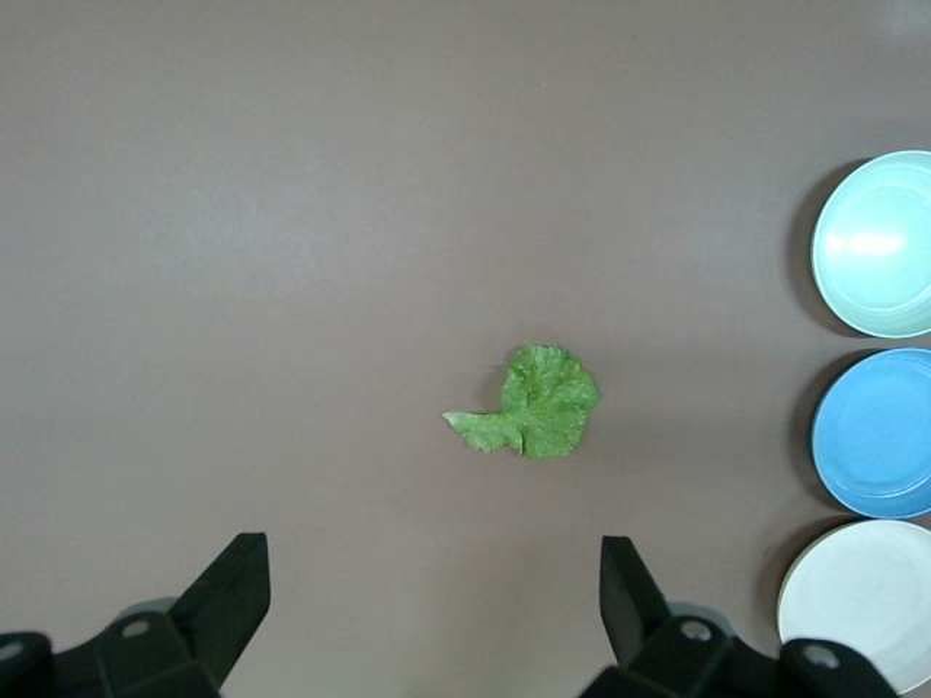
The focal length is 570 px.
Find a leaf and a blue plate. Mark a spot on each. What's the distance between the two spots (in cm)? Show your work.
Leaf: pixel (550, 393), depth ≈ 62.7 cm
Blue plate: pixel (870, 435), depth ≈ 64.4 cm
Offset across the image ≈ 37.6 cm
Depth offset = 64.4 - 62.7 = 1.7 cm
Total distance = √(offset across the image² + depth offset²) = √(37.6² + 1.7²) = 37.6 cm
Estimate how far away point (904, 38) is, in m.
0.60
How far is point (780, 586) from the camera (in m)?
0.68
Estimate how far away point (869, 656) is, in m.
0.68
